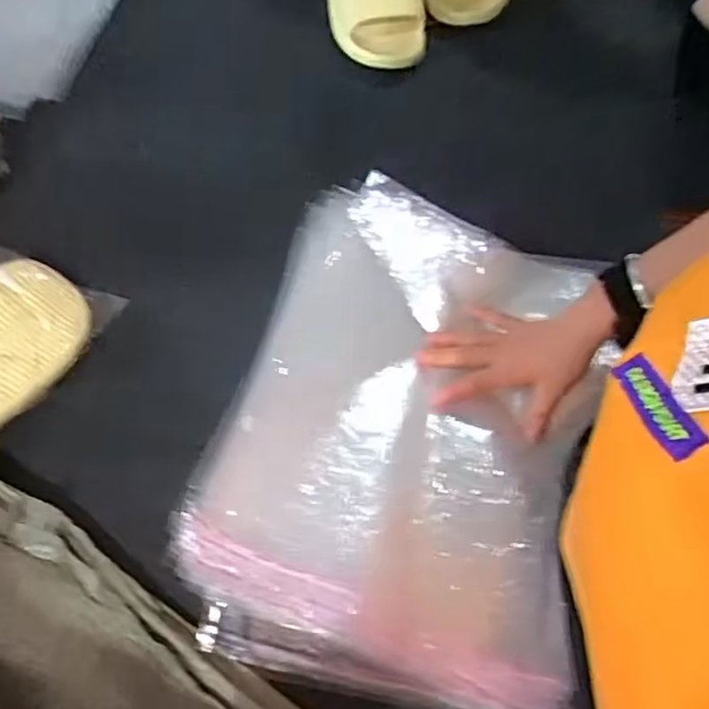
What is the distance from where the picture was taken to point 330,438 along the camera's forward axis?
54.8 centimetres

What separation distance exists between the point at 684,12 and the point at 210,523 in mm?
782

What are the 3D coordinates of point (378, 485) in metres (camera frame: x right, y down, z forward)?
(0.017, 0.111, 0.528)

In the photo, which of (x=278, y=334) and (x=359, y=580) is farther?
(x=278, y=334)

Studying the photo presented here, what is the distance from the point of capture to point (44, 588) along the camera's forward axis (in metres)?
0.472

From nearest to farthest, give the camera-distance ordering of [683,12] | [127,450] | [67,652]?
[67,652]
[127,450]
[683,12]

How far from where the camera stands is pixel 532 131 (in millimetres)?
894

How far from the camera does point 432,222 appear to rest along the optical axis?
0.622 meters

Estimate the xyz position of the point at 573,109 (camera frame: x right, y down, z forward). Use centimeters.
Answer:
(27.0, -31.0, 87.9)

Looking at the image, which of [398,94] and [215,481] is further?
[398,94]

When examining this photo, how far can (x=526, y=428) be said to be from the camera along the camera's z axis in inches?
23.17

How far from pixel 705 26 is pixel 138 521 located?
2.775 feet

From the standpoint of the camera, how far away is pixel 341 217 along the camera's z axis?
63.3cm

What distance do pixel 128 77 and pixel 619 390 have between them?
758mm

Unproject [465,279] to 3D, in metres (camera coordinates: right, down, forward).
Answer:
(0.100, -0.069, 0.627)

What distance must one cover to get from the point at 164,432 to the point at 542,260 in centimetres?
40.3

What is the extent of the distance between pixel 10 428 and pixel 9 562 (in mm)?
118

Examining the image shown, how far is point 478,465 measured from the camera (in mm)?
564

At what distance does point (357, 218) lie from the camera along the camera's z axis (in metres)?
0.630

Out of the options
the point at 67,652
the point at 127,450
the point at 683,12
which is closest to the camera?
the point at 67,652

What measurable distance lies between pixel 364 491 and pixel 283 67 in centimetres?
55.3

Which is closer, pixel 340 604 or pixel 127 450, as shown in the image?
pixel 340 604

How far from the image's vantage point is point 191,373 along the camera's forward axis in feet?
1.894
